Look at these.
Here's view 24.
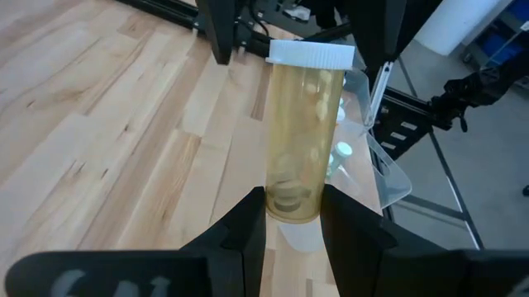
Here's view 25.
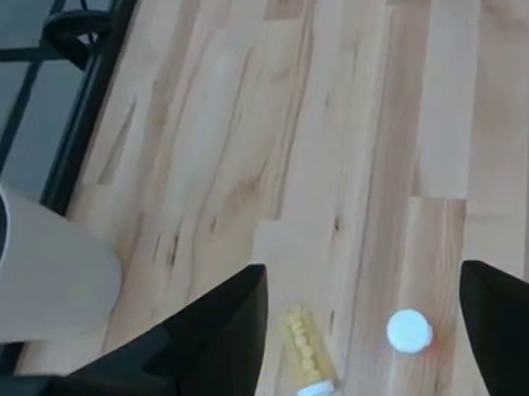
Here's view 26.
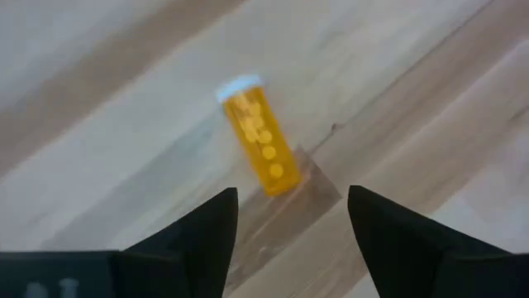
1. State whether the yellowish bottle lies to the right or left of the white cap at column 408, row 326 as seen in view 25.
left
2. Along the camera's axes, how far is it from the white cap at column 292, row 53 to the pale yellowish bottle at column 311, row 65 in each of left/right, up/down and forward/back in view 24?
0.5 centimeters right; 0.3 centimeters down; 0.0 centimeters back
